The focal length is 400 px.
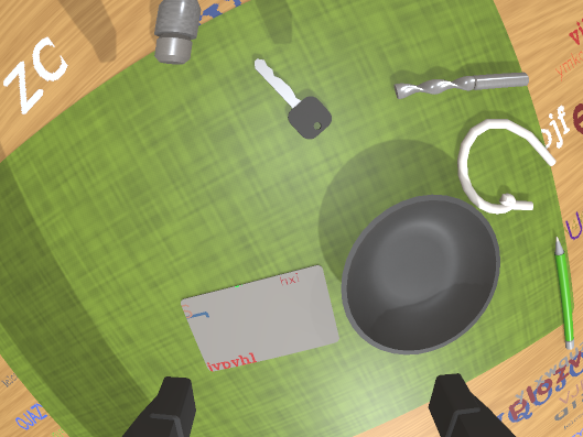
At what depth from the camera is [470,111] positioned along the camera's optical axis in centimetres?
20.6

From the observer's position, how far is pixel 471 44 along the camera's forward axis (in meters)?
0.196

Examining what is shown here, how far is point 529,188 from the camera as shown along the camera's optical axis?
22.0cm

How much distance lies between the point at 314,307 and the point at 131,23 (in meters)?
0.192

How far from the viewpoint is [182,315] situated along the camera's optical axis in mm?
226

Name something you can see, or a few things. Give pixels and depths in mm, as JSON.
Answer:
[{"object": "plug", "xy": [176, 26], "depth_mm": 167}, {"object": "key", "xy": [300, 109], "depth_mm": 198}, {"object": "bowl", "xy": [420, 274], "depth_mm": 225}, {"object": "card", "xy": [262, 318], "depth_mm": 229}, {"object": "pen", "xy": [564, 294], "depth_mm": 234}]

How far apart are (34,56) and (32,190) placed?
0.261 feet

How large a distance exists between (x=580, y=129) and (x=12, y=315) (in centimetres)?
40.6

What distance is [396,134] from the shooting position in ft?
0.680

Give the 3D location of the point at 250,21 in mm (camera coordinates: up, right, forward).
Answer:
(103, -21, 188)

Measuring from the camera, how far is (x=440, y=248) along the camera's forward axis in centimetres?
22.1

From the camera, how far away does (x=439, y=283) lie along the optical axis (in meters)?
0.227

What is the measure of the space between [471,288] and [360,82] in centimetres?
13.7

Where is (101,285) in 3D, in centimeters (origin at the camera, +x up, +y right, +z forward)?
(-3.9, -11.5, 21.8)

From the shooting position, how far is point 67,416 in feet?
0.795
